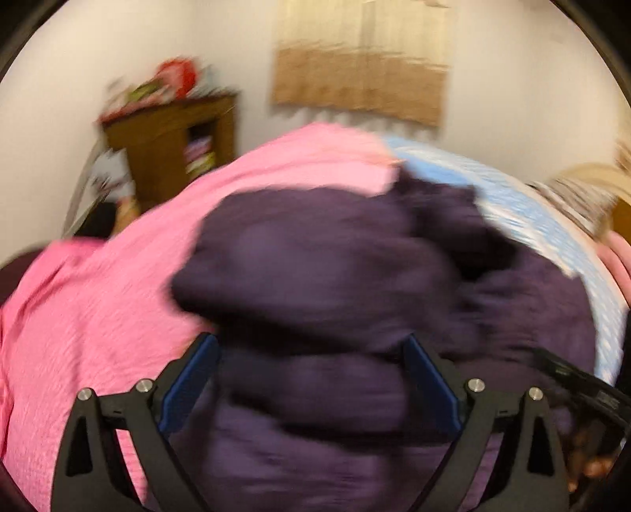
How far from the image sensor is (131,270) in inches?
8.82

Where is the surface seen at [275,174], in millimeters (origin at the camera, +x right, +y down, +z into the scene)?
(-69, -194, 476)

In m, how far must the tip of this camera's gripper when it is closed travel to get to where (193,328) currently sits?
0.113

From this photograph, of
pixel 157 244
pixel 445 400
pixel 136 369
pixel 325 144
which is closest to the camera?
pixel 445 400

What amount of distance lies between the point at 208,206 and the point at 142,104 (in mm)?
1226

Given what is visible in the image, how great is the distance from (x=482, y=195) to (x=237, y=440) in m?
0.852

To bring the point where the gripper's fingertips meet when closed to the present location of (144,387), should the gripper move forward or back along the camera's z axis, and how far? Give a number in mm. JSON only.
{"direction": "back", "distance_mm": 65}

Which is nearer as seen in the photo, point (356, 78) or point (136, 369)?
point (136, 369)

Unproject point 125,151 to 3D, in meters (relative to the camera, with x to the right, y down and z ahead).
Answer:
(-1.173, -0.745, 1.076)

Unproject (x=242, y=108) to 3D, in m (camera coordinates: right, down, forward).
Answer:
(-0.617, -1.489, 1.846)

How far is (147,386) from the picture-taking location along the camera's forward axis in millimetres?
67

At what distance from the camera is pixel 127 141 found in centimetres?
104.0

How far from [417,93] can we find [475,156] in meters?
0.784

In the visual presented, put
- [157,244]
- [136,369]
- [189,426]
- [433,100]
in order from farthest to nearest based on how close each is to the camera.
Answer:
[433,100] > [157,244] > [136,369] > [189,426]

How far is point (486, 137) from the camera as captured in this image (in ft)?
4.887

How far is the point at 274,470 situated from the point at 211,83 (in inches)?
99.53

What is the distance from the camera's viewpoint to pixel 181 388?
2.92 inches

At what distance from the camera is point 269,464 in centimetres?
11.1

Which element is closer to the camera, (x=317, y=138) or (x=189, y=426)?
(x=189, y=426)

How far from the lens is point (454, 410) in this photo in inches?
2.41

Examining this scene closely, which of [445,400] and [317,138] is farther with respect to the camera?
[317,138]

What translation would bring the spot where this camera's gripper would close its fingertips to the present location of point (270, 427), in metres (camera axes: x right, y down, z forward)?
(-0.024, 0.068, -0.002)

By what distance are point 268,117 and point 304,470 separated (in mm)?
2344

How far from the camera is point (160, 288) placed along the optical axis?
213 millimetres

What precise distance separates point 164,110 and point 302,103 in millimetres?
1151

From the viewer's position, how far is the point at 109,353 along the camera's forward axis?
0.151m

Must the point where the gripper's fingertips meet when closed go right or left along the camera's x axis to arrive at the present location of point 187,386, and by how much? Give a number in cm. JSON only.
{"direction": "left", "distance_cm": 4.8}
